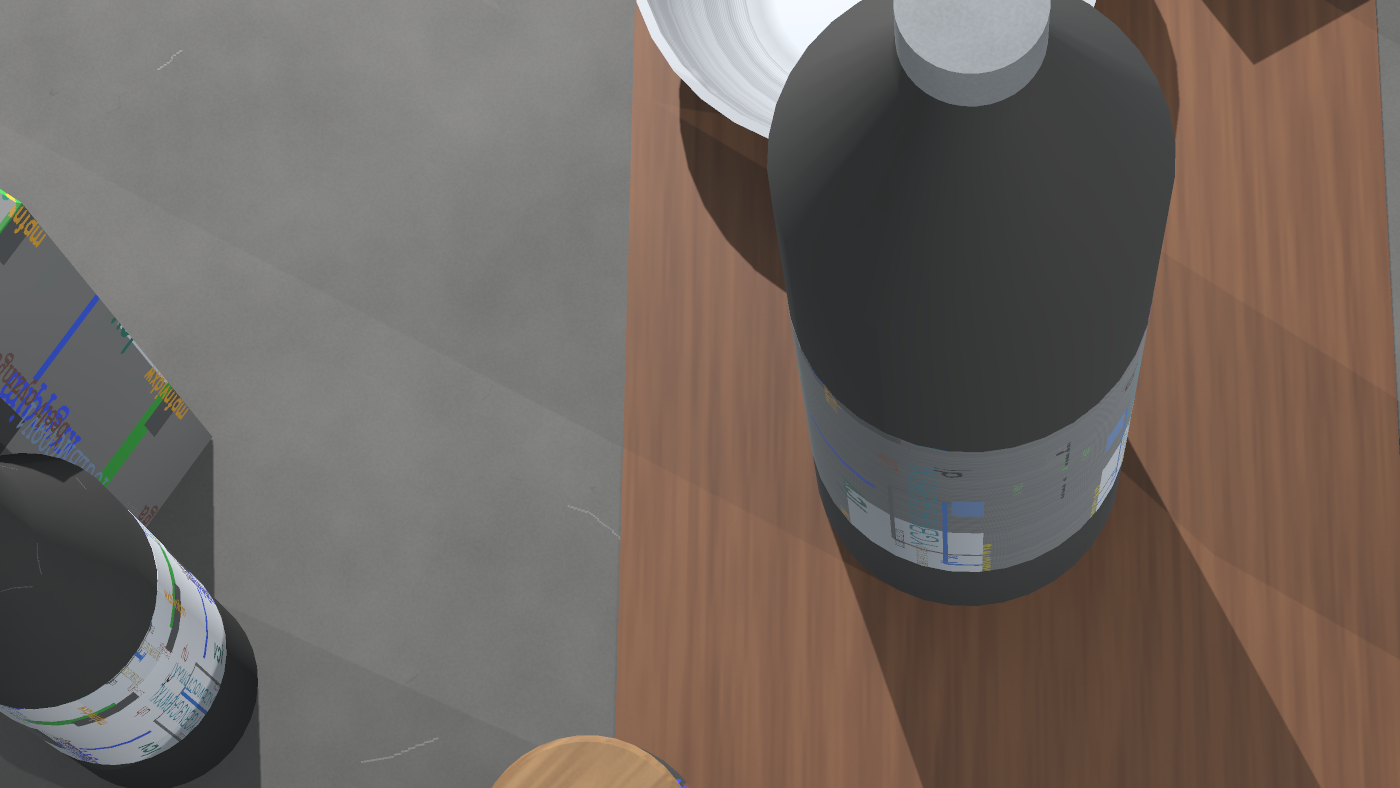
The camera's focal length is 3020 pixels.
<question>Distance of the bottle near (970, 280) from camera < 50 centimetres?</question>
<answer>no</answer>
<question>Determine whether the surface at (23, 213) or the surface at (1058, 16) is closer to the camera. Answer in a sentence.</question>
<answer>Between the surface at (23, 213) and the surface at (1058, 16), the one closer to the camera is the surface at (1058, 16).</answer>
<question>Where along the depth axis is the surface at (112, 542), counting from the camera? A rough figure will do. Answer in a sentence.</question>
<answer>Measured from the camera, the surface at (112, 542) is 73 centimetres away.</answer>
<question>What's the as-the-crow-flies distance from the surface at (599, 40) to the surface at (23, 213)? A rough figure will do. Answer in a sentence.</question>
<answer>Measured point to point, the surface at (599, 40) and the surface at (23, 213) are 25 centimetres apart.</answer>
